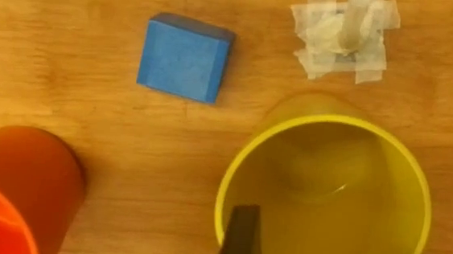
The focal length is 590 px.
If you packed items into a bag while scanning the picture left to right, would the yellow cup go in after the blue block located at (x=187, y=47)?
yes
Which side should I shove the yellow cup from, right or left, so it slides out of the frame across the more distant side edge?
right
